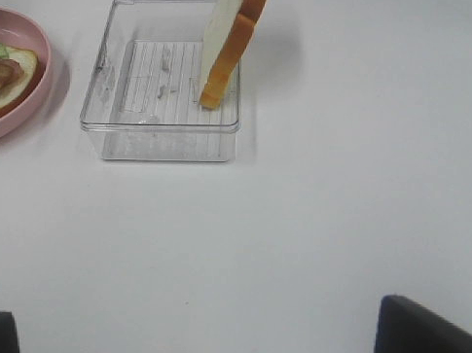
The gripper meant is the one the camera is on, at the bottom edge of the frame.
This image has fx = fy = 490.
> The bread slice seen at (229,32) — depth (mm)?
390 mm
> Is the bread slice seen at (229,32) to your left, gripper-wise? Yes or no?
no
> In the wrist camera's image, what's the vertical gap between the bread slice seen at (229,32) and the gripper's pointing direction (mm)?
67 mm up
